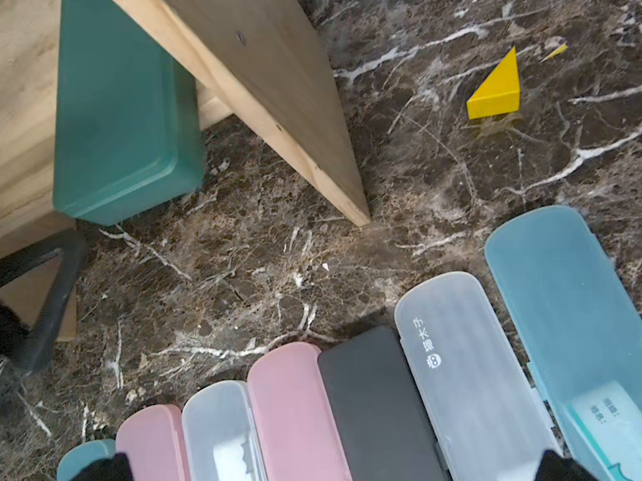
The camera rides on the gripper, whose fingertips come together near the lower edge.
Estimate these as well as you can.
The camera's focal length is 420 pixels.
depth from camera for the light blue case at column 634, row 437
[A] 58.1 centimeters
[B] 12.3 centimeters
[C] 26.8 centimeters
-> [C] 26.8 centimeters
sideways offset the light blue case at column 634, row 437 vs gripper
[A] right 19.5 centimeters
[B] left 19.5 centimeters
-> [A] right 19.5 centimeters
